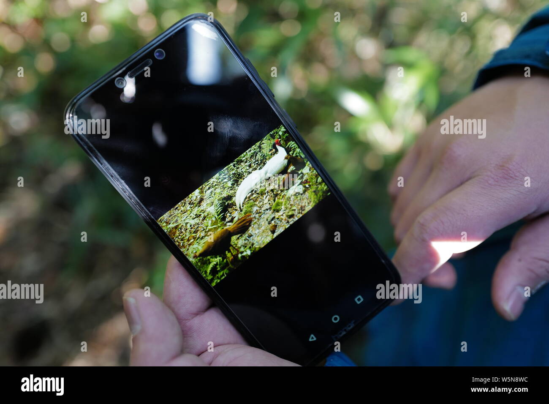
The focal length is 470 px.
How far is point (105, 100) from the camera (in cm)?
18.8
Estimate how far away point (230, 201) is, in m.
0.197
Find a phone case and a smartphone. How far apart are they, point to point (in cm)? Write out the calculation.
Phone case: at (286, 123), depth ≈ 20.0 cm
Smartphone: at (234, 189), depth ≈ 19.7 cm
Gap across the image ≈ 3.6 cm
Depth gap = 20.0 - 19.7 = 0.3 cm
Straight-line distance = √(gap across the image² + depth gap²) = √(3.6² + 0.3²) = 3.6 cm
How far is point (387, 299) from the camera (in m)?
0.211
